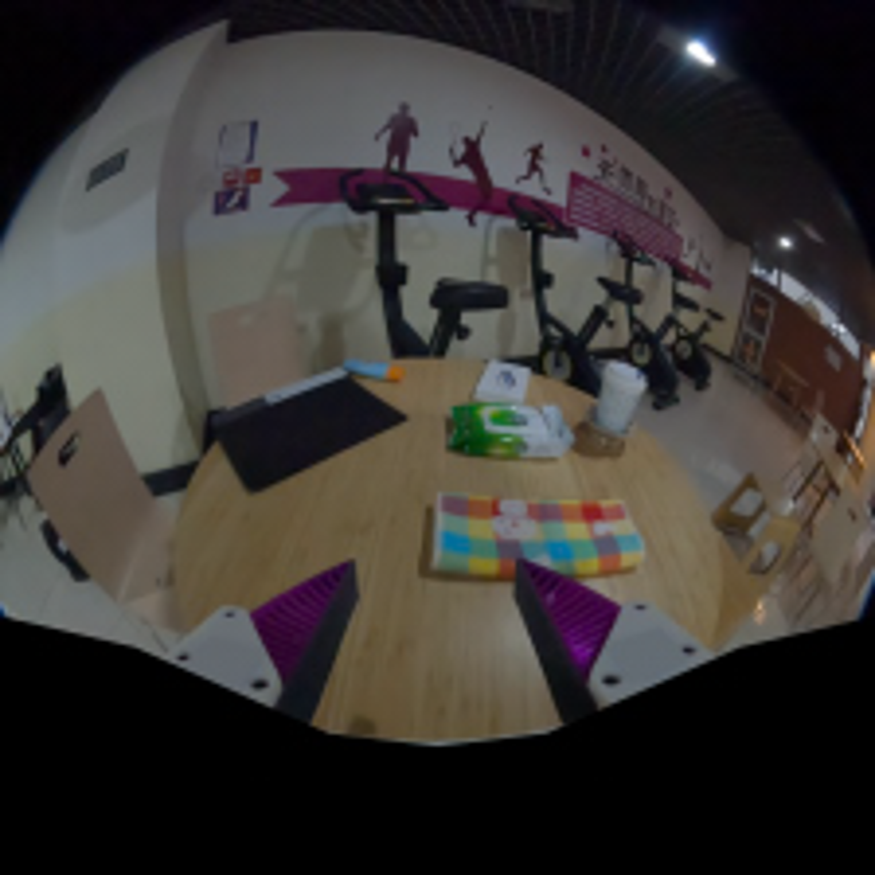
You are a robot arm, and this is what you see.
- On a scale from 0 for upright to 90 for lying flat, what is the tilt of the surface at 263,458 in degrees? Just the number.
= 86
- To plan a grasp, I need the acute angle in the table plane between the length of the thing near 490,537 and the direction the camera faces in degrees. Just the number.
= 88
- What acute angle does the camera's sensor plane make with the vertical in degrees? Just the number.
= 35
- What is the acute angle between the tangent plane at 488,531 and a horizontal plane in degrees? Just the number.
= 3
